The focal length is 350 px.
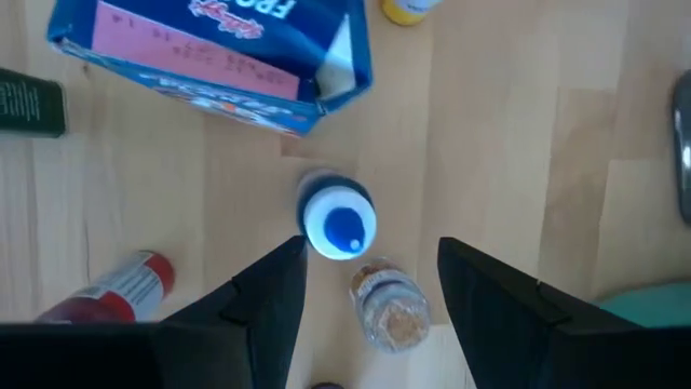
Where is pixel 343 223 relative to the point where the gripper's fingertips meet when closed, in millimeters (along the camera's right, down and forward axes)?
(-11, -7, 20)

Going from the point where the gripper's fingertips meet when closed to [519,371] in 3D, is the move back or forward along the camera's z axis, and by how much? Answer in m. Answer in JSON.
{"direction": "back", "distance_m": 0.043}

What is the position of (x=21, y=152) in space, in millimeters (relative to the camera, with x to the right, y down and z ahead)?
(-186, -23, 200)

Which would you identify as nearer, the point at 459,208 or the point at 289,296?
the point at 289,296

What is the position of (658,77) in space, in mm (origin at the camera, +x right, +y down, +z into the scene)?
(227, -83, 251)

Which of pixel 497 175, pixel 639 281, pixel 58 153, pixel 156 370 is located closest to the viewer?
pixel 156 370

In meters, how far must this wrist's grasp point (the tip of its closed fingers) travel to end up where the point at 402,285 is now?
0.098

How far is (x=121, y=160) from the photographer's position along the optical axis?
0.682 feet

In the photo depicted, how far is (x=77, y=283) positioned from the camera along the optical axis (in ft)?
0.700

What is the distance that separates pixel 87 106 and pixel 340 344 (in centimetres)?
21.7

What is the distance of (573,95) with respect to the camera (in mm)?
243

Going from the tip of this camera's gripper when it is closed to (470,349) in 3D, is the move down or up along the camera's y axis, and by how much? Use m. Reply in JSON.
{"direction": "down", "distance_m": 0.020}

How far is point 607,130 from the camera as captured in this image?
250 mm

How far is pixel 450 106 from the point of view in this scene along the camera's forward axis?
0.761ft

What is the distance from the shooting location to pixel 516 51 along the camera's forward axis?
23.4 cm

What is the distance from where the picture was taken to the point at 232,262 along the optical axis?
0.225m

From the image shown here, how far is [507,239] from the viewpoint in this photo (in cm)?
25.0

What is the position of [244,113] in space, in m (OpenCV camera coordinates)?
(-0.046, -0.036, 0.161)

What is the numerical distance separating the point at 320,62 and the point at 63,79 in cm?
18.2

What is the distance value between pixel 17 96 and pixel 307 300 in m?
0.189

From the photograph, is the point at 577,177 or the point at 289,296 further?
the point at 577,177

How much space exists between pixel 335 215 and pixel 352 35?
62mm

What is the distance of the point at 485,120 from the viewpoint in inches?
9.31

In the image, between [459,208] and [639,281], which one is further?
[639,281]

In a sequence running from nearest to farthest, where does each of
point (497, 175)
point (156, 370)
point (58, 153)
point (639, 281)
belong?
point (156, 370) < point (58, 153) < point (497, 175) < point (639, 281)

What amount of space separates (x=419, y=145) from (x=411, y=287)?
9.3cm

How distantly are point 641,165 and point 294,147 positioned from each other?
25.5cm
